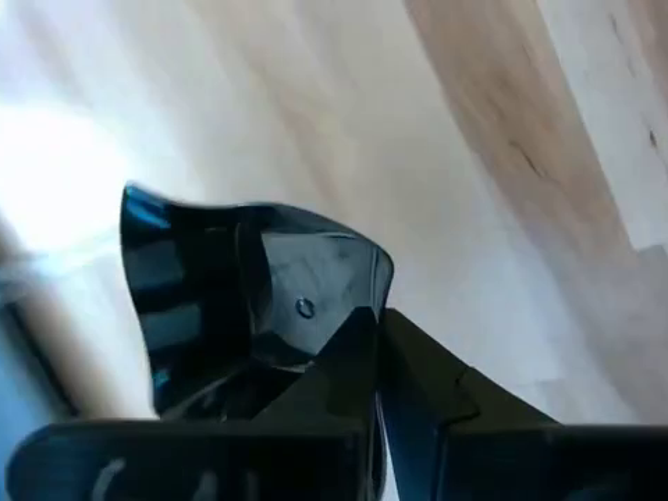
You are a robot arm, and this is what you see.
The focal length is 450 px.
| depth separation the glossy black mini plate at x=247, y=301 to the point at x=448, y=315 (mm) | 87 |
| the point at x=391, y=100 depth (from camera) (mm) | 198 |
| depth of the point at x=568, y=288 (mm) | 193 |
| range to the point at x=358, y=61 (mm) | 198 |
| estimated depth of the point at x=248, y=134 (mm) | 227 |
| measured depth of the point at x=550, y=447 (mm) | 37 |
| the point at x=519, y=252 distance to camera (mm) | 196 |
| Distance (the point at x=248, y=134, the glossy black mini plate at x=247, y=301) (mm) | 123 |
